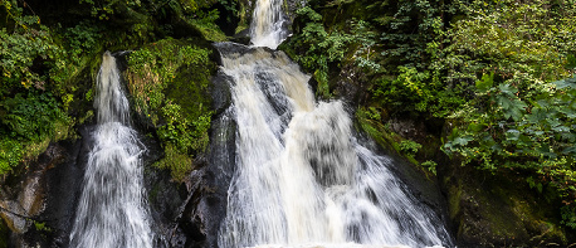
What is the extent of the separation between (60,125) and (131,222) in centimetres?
285

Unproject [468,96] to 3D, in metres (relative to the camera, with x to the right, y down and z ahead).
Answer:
(4.45, -0.68, 10.48)

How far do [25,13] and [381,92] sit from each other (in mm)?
9132

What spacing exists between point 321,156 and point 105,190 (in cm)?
503

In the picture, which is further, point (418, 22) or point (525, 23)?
point (418, 22)

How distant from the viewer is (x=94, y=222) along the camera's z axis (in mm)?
8716

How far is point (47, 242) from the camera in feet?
27.3

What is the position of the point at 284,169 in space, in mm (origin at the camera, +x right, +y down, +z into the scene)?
(-79, 1090, 10086)

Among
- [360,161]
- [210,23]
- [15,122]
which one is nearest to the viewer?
[15,122]

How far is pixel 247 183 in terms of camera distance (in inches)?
378

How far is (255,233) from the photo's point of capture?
8822mm

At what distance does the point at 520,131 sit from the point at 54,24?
11.2 m

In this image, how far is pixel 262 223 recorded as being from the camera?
29.5ft

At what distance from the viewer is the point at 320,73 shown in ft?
42.6

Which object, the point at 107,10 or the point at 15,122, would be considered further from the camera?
the point at 107,10

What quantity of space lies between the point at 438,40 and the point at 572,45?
10.8ft

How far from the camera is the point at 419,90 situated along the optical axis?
35.4 ft

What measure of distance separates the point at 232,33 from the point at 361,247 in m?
14.0

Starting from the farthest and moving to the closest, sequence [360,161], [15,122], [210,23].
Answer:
[210,23], [360,161], [15,122]

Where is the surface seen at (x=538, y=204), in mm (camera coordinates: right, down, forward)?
(5567, 1791, 9380)

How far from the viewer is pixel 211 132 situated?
10.1 meters

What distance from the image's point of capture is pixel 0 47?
25.8 ft

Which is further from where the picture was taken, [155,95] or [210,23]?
[210,23]
